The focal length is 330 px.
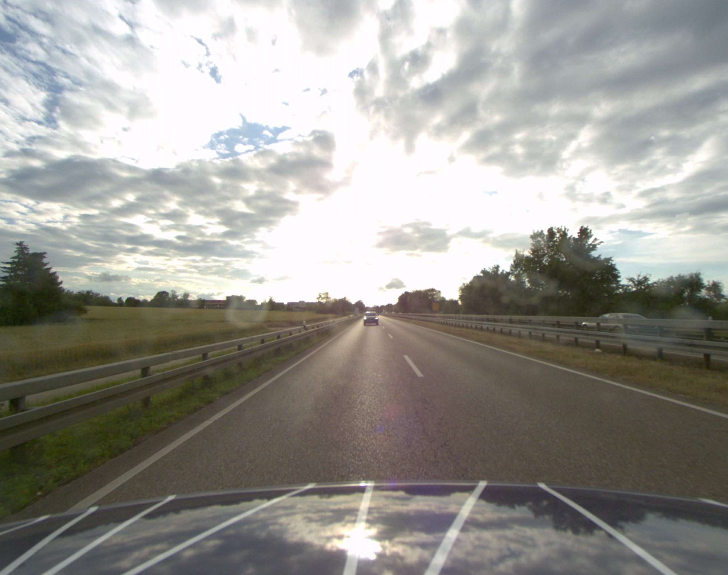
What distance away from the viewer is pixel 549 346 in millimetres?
13942

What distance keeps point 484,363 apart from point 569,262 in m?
29.3

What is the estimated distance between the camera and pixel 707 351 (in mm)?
7499

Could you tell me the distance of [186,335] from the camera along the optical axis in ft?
79.6

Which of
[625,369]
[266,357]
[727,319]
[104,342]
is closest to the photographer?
[625,369]

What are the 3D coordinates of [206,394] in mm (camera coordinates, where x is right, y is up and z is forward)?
(-3407, -2335, 7109)

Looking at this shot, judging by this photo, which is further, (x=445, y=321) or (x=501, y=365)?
(x=445, y=321)

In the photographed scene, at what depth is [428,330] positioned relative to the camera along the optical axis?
26.3m

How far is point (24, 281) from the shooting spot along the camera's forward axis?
3908 cm

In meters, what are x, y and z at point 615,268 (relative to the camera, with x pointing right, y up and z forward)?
(24.08, 1.77, 31.31)

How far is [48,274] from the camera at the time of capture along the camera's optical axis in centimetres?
3961

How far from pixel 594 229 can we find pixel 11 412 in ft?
133

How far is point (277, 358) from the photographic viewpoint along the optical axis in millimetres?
12915

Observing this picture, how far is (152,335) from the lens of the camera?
76.8 feet

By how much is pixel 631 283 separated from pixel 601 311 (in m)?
3.34

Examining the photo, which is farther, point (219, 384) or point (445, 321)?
point (445, 321)

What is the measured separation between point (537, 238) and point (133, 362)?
3946 cm

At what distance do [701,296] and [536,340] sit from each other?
83520mm

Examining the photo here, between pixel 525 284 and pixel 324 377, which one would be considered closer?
pixel 324 377

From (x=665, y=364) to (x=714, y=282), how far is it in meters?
86.3

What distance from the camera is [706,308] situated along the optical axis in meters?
68.6

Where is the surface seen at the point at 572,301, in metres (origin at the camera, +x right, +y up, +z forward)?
(21.64, -1.53, 33.80)

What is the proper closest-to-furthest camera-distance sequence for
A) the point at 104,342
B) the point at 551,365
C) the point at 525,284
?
the point at 551,365, the point at 104,342, the point at 525,284
